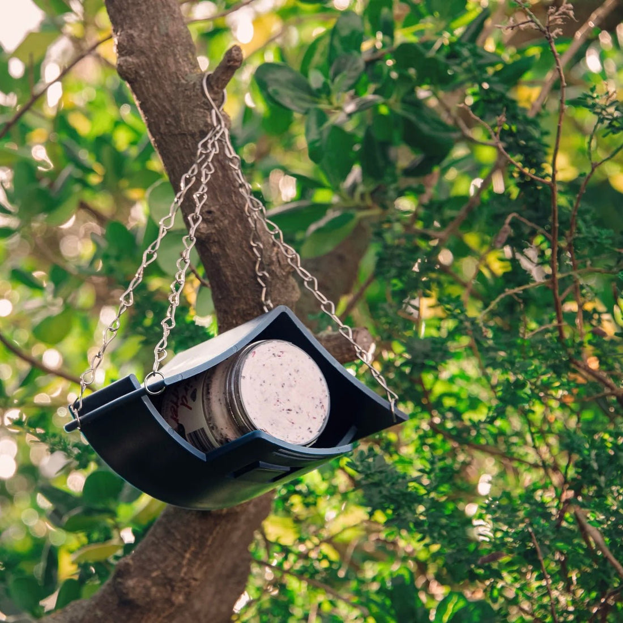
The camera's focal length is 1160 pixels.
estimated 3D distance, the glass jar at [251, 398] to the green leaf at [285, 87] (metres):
0.398
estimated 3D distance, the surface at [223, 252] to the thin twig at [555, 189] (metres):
0.288
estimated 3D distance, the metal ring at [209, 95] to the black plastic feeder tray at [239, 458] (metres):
0.340
